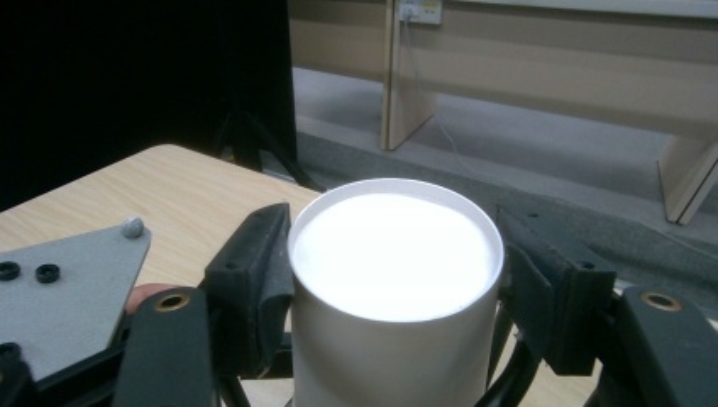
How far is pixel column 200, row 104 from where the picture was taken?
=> ~1.34 meters
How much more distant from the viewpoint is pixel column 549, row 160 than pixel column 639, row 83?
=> ~0.62 meters
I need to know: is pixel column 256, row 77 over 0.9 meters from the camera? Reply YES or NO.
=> YES
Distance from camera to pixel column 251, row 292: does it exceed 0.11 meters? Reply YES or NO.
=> NO
